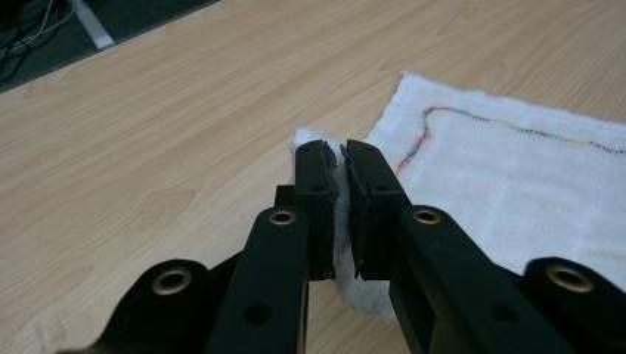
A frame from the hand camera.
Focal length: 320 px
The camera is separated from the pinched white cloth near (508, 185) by 19.9 centimeters.
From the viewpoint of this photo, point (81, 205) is 19.4 centimeters away.
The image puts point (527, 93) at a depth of 24.4 centimeters.
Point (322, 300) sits 16.2 centimeters from the camera.
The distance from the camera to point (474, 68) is 26.1 centimeters.
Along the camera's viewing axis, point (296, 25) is 29.8 centimeters out.
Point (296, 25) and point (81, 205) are 22.7 centimeters apart.
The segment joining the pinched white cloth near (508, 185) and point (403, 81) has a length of 10.9 centimeters.
